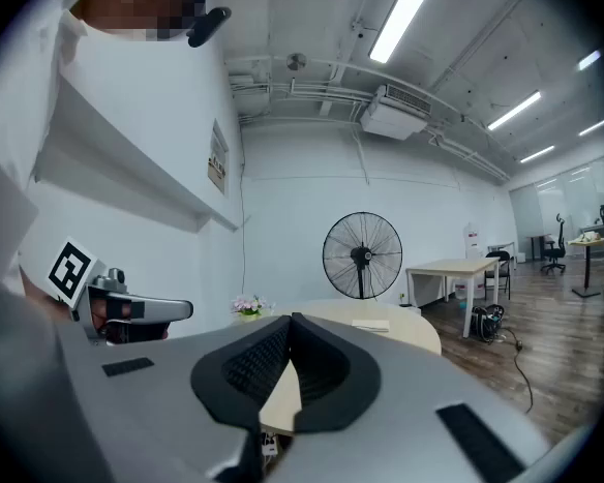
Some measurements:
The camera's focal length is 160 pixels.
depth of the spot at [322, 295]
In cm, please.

189.7

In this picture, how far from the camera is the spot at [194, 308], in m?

0.903

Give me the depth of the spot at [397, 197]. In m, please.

2.239

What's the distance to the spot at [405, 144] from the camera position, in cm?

244.9

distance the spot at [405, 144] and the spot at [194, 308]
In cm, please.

394.2

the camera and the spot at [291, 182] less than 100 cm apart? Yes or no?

No

